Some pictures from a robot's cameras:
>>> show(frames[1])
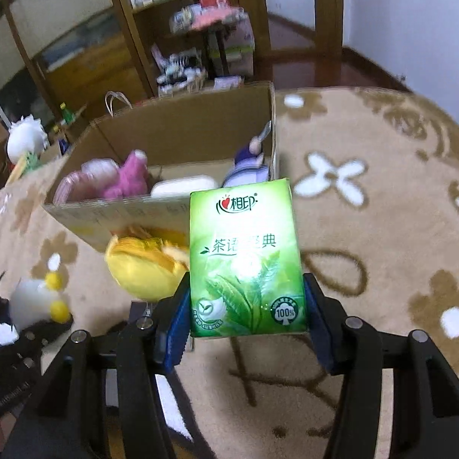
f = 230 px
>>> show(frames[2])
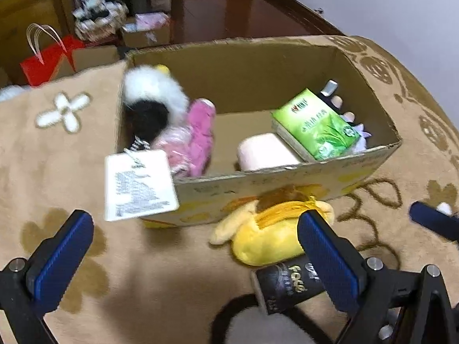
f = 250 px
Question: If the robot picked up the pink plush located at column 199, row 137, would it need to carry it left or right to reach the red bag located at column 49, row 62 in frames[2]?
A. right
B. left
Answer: B

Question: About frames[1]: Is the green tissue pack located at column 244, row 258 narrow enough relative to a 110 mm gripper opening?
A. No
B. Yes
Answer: B

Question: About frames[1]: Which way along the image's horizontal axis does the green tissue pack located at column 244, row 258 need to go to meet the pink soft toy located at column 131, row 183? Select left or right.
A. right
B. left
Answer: B

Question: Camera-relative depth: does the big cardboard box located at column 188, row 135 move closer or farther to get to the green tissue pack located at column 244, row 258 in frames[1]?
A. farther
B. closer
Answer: B

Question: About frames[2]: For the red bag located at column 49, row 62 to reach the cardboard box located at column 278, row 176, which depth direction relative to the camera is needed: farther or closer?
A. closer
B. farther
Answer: A

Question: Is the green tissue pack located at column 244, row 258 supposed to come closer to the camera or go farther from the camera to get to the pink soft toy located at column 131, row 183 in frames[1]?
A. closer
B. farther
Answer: B

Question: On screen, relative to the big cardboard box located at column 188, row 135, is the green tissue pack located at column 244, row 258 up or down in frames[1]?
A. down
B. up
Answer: A

